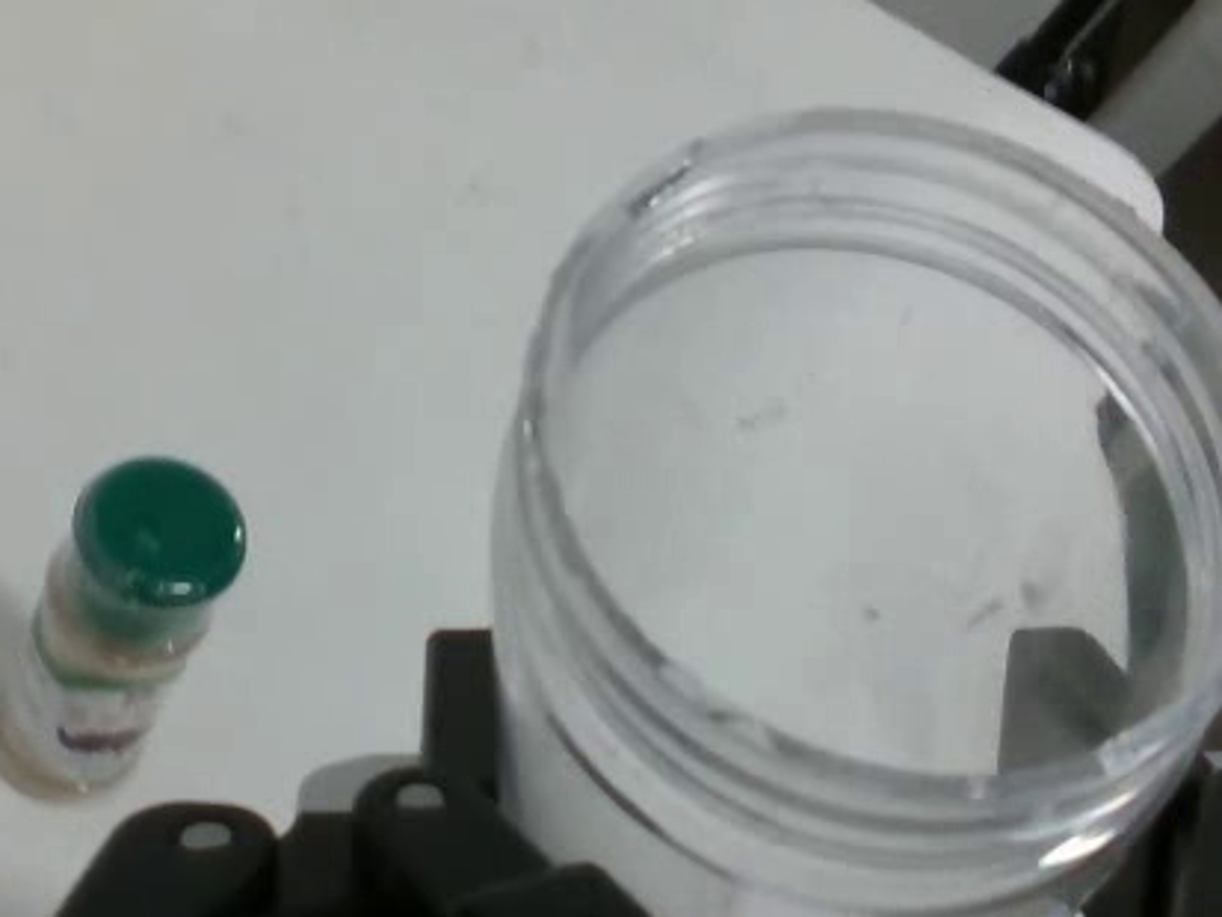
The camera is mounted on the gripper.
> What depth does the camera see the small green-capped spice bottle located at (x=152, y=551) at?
14.7 in
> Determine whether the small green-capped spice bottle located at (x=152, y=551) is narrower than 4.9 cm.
yes
